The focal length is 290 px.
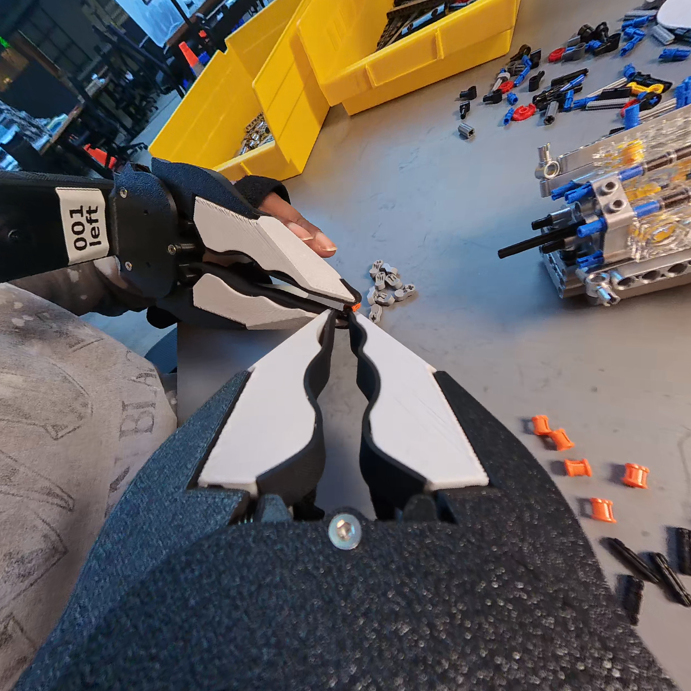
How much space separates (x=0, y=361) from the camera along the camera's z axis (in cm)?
21.2

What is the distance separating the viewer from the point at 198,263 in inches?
7.02

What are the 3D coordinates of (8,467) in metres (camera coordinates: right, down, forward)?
(-0.203, 0.074, 0.175)

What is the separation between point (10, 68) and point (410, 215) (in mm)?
5988

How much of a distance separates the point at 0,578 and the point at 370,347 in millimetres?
232

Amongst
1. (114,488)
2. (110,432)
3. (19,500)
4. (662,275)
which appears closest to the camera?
(662,275)

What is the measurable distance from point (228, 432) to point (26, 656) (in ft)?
0.67

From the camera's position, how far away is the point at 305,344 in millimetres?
109

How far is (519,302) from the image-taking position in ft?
0.58

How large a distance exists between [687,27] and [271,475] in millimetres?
379

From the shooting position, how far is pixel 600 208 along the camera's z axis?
0.12 m

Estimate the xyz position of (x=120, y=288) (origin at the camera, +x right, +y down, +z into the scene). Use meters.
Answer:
(-0.276, -0.070, 0.356)

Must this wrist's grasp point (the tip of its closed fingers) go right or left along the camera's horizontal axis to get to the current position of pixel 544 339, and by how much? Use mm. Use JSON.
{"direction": "right", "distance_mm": 112}

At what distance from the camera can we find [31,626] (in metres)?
0.15

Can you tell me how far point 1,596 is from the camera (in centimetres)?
15.1

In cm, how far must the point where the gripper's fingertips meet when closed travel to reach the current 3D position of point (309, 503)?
12.1

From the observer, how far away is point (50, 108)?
3542 mm

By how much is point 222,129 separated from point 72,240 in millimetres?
452

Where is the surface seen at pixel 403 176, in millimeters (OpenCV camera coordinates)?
(56, -163, 281)

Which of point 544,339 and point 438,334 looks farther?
point 438,334

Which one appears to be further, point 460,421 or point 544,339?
point 544,339

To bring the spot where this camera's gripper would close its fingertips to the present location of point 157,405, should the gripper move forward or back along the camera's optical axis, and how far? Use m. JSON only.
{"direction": "forward", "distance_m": 0.109}

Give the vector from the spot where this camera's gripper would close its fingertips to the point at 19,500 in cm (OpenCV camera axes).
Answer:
(-19.4, 10.7, 2.0)

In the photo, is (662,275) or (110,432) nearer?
(662,275)

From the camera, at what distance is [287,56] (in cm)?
33.4

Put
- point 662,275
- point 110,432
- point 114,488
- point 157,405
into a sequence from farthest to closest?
point 157,405, point 110,432, point 114,488, point 662,275

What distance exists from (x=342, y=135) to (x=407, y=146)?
12.1 cm
